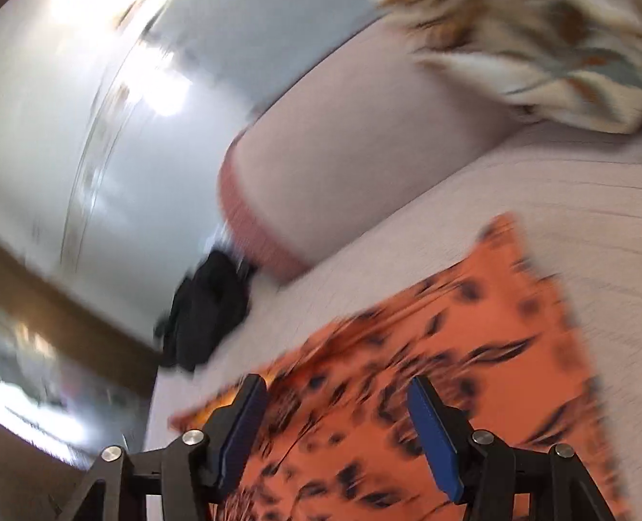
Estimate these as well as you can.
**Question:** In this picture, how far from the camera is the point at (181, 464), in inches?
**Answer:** about 2.2 in

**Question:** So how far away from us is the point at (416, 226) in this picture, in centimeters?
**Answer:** about 28.2 cm

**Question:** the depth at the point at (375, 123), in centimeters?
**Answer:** about 35.2 cm

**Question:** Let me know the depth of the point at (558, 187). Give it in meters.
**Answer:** about 0.175 m

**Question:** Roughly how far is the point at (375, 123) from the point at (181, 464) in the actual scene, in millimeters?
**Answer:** about 391 mm

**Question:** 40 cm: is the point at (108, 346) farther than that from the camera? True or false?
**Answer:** true

